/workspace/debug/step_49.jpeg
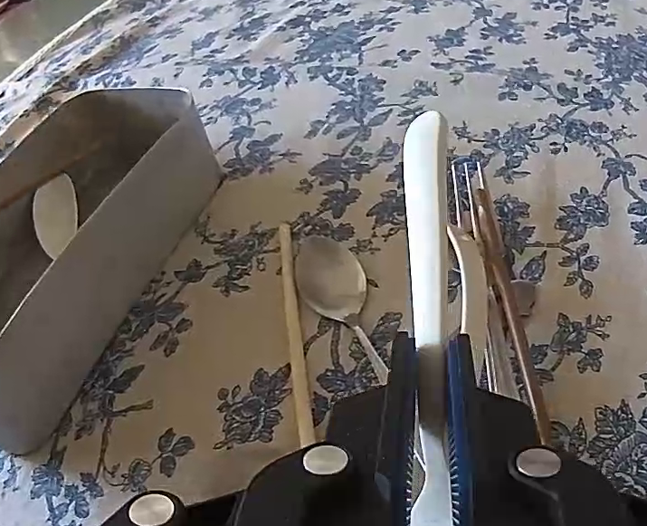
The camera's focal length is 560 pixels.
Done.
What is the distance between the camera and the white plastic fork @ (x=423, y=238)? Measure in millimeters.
Roughly 137 mm from the viewpoint.
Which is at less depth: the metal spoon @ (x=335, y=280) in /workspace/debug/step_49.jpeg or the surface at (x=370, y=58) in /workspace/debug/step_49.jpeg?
Closer: the metal spoon @ (x=335, y=280) in /workspace/debug/step_49.jpeg
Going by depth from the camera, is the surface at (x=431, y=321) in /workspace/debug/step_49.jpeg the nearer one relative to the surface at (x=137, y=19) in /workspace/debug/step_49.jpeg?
Yes
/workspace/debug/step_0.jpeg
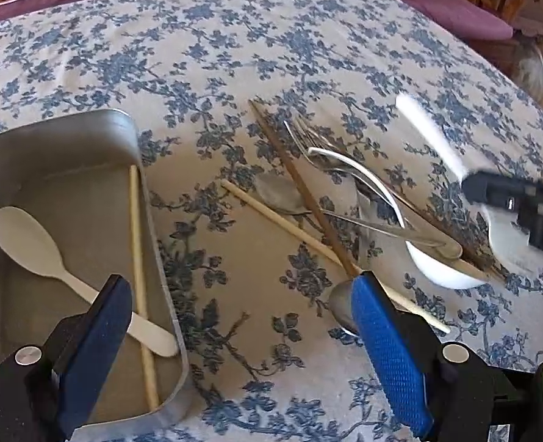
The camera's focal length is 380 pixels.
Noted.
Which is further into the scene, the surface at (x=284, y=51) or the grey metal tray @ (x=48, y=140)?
The surface at (x=284, y=51) is the more distant one.
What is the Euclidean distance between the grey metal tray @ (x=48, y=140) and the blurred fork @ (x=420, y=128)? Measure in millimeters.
It comes to 268 mm.
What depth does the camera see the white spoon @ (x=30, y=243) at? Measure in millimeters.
It's roughly 212 mm from the lens.
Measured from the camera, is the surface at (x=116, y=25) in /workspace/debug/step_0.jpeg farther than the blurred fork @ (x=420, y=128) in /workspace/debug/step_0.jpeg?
Yes
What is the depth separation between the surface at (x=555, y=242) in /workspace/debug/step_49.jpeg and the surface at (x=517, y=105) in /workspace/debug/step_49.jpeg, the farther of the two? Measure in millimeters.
Just about 79 mm.
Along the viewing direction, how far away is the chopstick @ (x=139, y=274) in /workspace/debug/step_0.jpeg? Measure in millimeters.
Roughly 223 mm from the viewpoint.
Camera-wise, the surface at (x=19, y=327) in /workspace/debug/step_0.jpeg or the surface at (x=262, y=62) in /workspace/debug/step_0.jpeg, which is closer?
That's the surface at (x=19, y=327) in /workspace/debug/step_0.jpeg.
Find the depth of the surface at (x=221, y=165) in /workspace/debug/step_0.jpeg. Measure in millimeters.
About 296 mm.
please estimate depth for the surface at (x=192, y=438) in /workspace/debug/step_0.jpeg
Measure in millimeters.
Estimated at 173 mm.
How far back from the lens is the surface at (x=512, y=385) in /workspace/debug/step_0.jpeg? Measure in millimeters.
Roughly 72 mm.
